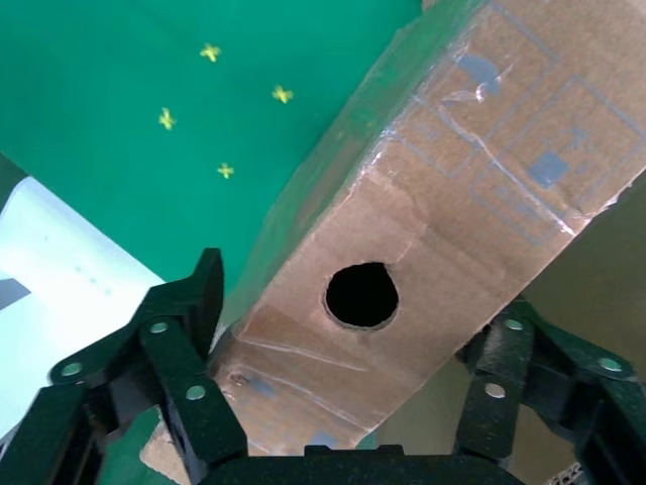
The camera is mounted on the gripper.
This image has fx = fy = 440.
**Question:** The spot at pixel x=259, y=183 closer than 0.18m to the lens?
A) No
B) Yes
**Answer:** A

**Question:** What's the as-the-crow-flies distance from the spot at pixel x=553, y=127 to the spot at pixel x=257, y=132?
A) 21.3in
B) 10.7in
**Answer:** B

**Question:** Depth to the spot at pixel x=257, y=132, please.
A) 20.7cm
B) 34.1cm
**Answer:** B

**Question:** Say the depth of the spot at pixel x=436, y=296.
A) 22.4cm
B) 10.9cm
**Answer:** B

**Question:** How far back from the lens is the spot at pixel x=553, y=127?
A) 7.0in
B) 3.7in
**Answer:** B

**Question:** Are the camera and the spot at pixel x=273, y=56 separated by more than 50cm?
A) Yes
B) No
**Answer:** B

